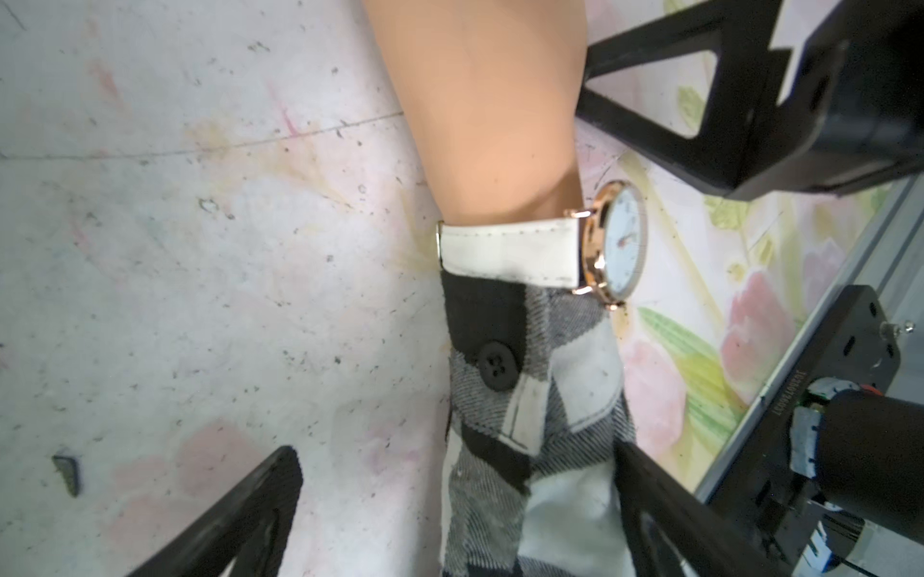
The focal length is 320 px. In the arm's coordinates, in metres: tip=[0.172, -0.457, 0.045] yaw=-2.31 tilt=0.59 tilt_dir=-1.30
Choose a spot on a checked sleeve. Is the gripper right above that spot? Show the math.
Checked sleeve: at (540, 399)
Where the gripper would land: (424, 416)
Error right in the picture ≈ 0.017 m
Error up in the picture ≈ 0.022 m
Picture right, in the arm's axes = (cos(yaw), sin(yaw)) = (cos(-2.31), sin(-2.31)) = (-0.674, -0.739)
Picture up, in the arm's axes = (-sin(yaw), cos(yaw)) = (0.739, -0.674)
Move = error right × picture right + error up × picture up = 0.017 × (-0.674, -0.739) + 0.022 × (0.739, -0.674) = (0.005, -0.027) m
New position = tip + move = (0.172, -0.457) + (0.005, -0.027) = (0.177, -0.484) m
Length of the move = √(0.005² + (-0.027)²) = 0.027 m
Lined up (within 0.02 m)? 0.027 ≥ 0.02, so no
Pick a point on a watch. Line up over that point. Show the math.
Watch: at (618, 244)
Where the gripper would land: (424, 416)
Error right in the picture ≈ 0.037 m
Error up in the picture ≈ 0.060 m
Picture right, in the arm's axes = (cos(yaw), sin(yaw)) = (cos(-2.31), sin(-2.31)) = (-0.674, -0.739)
Picture up, in the arm's axes = (-sin(yaw), cos(yaw)) = (0.739, -0.674)
Move = error right × picture right + error up × picture up = 0.037 × (-0.674, -0.739) + 0.060 × (0.739, -0.674) = (0.019, -0.068) m
New position = tip + move = (0.172, -0.457) + (0.019, -0.068) = (0.191, -0.525) m
Length of the move = √(0.019² + (-0.068)²) = 0.071 m
Lined up already (within 0.02 m)? 0.071 ≥ 0.02, so no
